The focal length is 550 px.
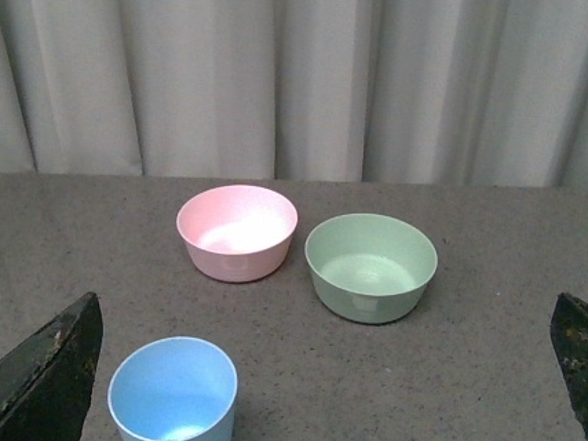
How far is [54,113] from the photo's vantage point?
2.098ft

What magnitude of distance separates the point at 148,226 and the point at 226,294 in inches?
5.78

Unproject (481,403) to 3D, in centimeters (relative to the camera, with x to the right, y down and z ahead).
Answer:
(14.1, 13.7, 42.8)

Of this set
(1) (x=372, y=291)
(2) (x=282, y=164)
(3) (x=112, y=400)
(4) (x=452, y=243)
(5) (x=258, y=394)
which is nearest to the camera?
(3) (x=112, y=400)

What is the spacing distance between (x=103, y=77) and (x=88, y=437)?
15.63 inches

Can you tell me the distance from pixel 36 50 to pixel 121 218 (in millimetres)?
220

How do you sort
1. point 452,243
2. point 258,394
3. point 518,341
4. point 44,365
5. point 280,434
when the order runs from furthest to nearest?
point 452,243, point 518,341, point 258,394, point 280,434, point 44,365

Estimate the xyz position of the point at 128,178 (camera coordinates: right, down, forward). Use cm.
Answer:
(-21.2, -5.4, 69.4)

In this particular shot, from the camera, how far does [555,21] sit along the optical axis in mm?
607

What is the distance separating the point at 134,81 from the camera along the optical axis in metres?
0.645

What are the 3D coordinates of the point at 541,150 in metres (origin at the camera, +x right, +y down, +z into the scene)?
(0.308, -0.087, 0.689)

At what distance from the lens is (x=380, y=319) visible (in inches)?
19.06

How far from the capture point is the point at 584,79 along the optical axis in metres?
0.635

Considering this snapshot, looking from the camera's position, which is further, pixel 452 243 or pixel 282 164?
pixel 282 164

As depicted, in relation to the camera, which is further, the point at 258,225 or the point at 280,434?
the point at 258,225

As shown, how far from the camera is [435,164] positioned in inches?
27.68

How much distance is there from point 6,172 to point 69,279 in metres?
0.261

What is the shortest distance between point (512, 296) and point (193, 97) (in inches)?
16.09

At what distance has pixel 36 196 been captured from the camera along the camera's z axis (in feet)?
2.148

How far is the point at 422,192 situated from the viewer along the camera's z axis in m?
0.688

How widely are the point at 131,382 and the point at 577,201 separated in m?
0.565

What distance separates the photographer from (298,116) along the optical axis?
2.234 ft

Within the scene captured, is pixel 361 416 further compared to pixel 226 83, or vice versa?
pixel 226 83
